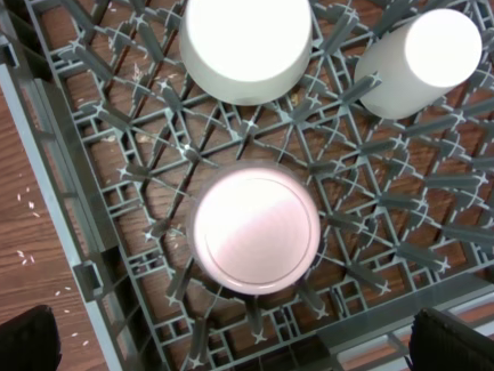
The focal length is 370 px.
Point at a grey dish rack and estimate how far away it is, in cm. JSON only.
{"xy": [455, 192], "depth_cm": 37.0}
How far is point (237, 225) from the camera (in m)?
0.282
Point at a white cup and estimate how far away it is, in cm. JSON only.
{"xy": [424, 57], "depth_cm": 26.0}
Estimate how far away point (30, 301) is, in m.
0.376
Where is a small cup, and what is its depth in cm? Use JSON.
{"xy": [244, 23], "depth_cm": 28.0}
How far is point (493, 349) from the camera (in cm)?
7.0
